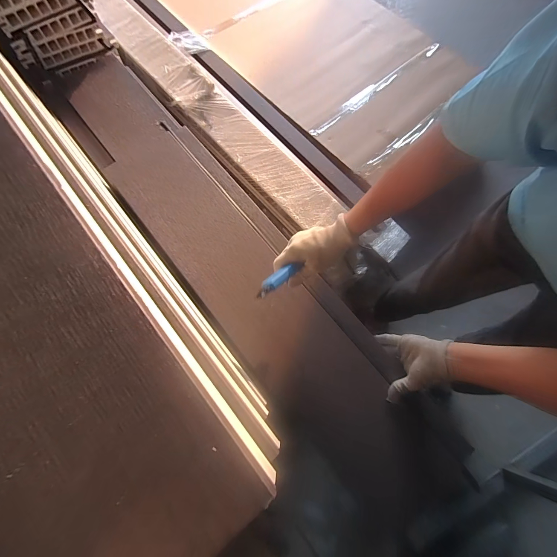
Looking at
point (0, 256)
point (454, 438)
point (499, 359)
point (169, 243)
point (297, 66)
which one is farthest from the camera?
point (297, 66)

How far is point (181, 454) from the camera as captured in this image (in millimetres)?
183

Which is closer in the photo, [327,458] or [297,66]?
[327,458]

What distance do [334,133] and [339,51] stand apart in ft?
1.572

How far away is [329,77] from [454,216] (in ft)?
2.614

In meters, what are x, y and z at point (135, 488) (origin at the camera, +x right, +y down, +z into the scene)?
(-0.091, 0.134, 0.176)

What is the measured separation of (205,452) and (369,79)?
1.490m

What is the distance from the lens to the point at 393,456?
1.033 meters

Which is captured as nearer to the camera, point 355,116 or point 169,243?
point 169,243

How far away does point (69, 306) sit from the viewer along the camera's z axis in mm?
208

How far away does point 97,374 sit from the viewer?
19.5cm

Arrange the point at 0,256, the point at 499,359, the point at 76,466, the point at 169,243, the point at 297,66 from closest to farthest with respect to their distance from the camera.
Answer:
the point at 76,466 < the point at 0,256 < the point at 499,359 < the point at 169,243 < the point at 297,66

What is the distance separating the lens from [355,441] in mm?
1103

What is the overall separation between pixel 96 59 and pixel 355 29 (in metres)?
1.171

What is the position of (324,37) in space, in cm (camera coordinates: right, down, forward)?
(21.0, -110.3, 126.4)

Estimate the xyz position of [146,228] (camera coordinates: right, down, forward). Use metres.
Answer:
(-0.280, -0.106, 0.586)

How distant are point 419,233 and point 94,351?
4.171 ft

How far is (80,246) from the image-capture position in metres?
0.222

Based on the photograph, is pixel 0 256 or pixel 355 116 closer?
pixel 0 256

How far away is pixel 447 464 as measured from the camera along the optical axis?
0.998 metres

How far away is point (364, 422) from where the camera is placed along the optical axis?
3.686ft

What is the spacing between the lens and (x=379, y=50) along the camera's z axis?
1.274 m

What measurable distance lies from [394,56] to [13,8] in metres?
1.368
